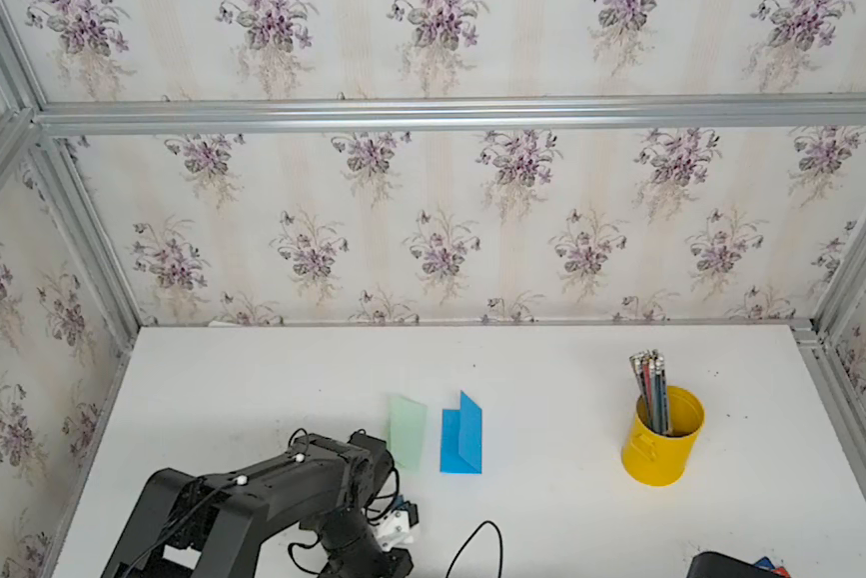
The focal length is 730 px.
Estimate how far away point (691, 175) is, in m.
1.078
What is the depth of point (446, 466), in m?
1.058
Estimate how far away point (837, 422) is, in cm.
112.6
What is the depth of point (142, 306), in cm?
123.1
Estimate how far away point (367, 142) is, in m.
1.038
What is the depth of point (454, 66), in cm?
95.5
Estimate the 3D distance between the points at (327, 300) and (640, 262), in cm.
52.6
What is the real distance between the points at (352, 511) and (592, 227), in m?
0.629
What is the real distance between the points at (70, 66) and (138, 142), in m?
0.121
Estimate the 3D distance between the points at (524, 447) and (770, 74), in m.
0.602
